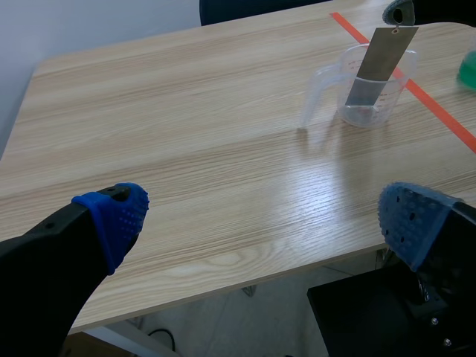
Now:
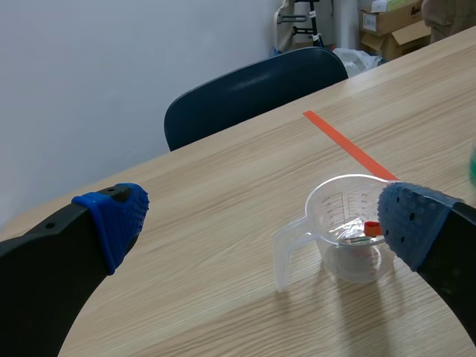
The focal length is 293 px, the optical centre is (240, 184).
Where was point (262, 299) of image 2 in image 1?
[287, 131]
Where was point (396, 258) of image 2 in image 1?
[390, 118]
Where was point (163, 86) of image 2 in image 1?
out of view
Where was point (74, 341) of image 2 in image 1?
[131, 144]
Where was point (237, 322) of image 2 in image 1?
[267, 142]
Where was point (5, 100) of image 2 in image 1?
out of view
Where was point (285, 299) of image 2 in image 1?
[305, 133]
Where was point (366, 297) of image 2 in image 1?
[365, 137]
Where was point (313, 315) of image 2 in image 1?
[325, 143]
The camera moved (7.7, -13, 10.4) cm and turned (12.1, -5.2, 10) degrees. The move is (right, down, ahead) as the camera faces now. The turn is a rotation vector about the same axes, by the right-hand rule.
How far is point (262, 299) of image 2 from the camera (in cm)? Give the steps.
Same point in image 1: (287, 131)
Lens distortion: small
With the camera's turn undone = (287, 131) rotated by (-12.1, 5.2, -10) degrees = (309, 183)
Parallax in y = 183 - 299 = -116 px
Pixels from centre = 183 - 184 = -1 px
Depth = (focal length * move down - pixels from centre * move ahead) / parallax = (293 * (-13) - (-1) * 10.4) / (-116) = (-3809 - (-10.4)) / (-116) = -3798.6 / (-116) = 32.7 cm
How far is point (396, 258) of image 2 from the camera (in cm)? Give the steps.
Same point in image 1: (390, 118)
Lens distortion: small
With the camera's turn undone = (390, 118) rotated by (-12.1, 5.2, -10) degrees = (410, 151)
Parallax in y = 151 - 258 = -107 px
Pixels from centre = 151 - 184 = -33 px
Depth = (focal length * move down - pixels from centre * move ahead) / parallax = (293 * (-13) - (-33) * 10.4) / (-107) = (-3809 - (-343.2)) / (-107) = -3465.8 / (-107) = 32.4 cm
